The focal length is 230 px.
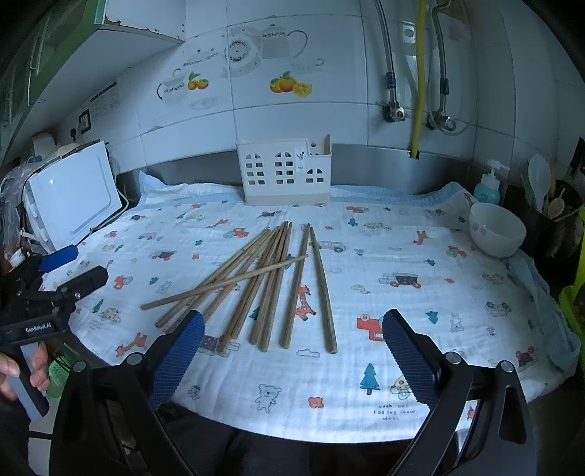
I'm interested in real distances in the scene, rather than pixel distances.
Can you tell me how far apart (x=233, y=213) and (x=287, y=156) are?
6.45 inches

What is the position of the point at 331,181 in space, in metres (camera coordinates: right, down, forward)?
(0.099, -0.168, 0.536)

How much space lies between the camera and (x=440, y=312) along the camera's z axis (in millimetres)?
217

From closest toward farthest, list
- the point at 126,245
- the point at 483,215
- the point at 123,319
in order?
the point at 123,319 < the point at 483,215 < the point at 126,245

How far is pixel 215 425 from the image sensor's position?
0.14m

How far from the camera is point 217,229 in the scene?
404 millimetres

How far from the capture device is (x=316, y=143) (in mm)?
450

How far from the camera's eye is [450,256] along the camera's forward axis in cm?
29.7

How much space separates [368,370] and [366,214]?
314mm

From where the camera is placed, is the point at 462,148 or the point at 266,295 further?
the point at 462,148

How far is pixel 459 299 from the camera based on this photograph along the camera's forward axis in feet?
0.74

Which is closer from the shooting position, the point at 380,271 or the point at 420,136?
the point at 380,271

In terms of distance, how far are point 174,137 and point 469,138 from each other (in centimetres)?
82.8

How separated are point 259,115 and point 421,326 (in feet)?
1.78

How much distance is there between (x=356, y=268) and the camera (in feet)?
0.97

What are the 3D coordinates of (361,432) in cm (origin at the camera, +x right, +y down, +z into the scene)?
(5.5, 14.6, 12.8)

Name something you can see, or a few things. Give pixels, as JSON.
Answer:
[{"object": "soap bottle", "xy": [488, 187]}, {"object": "white bowl", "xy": [497, 229]}, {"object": "white appliance", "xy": [73, 198]}, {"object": "dark utensil pot", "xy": [548, 216]}]

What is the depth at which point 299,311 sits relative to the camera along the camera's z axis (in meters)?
0.24
